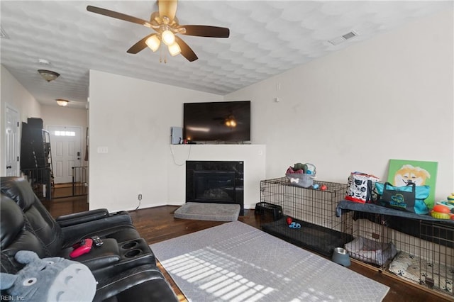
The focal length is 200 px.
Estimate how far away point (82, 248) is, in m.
1.378
